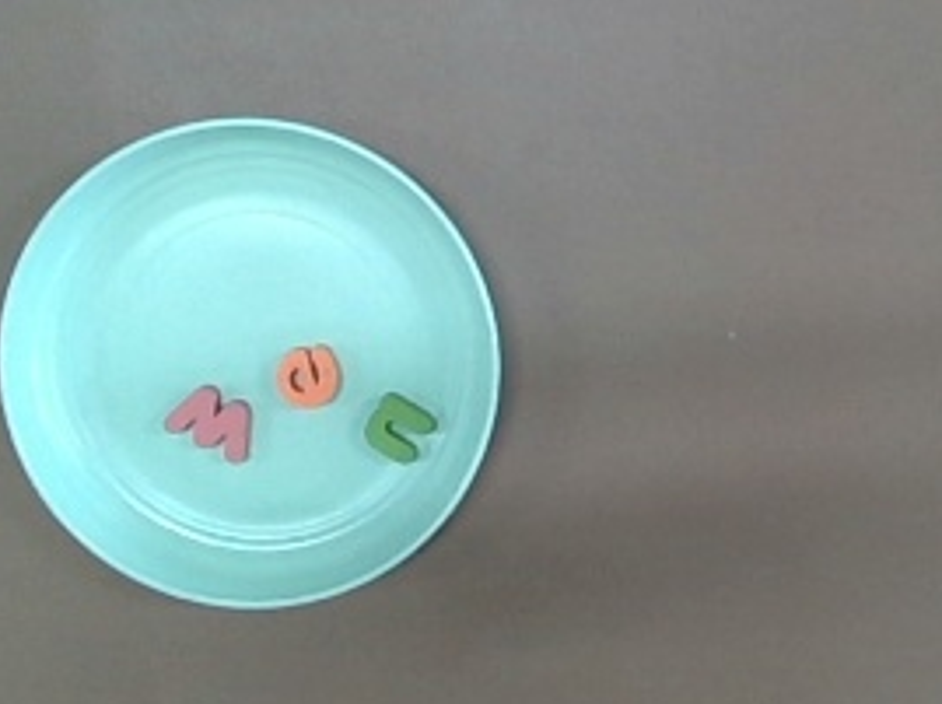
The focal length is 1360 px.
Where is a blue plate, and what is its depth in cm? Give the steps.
Location: (250, 348)
Opposite edges: (1, 364), (499, 364)
Size in the image = 499 - 1 = 498 px
Physical size ~ 19.8 cm
Distance = focal length * physical size / size in the image = 1360 * 19.8 / 498 = 54.1 cm
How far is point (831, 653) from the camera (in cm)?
58.6
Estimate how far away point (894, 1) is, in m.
0.554
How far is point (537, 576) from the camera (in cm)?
57.8
